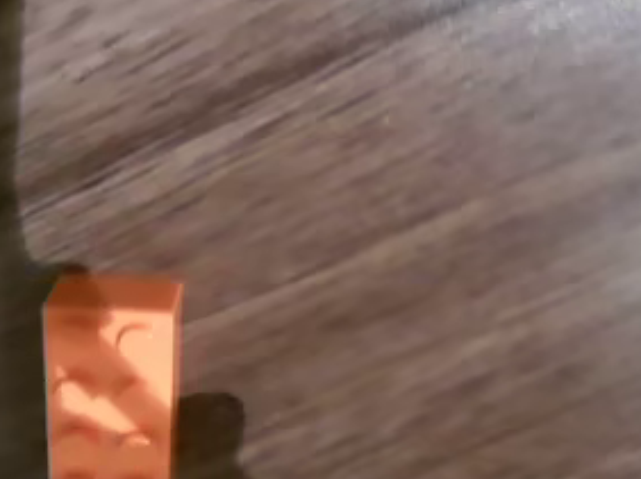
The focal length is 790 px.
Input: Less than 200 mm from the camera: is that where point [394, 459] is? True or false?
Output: True
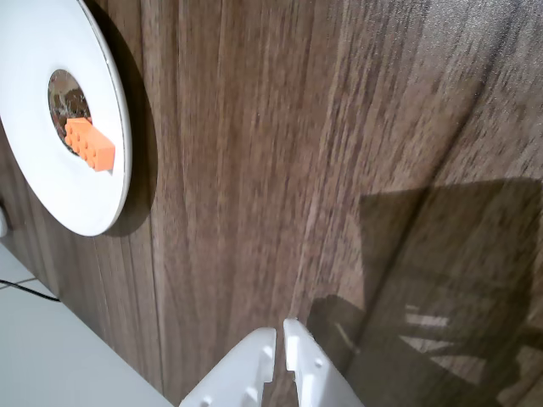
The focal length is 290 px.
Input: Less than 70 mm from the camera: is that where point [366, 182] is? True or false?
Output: False
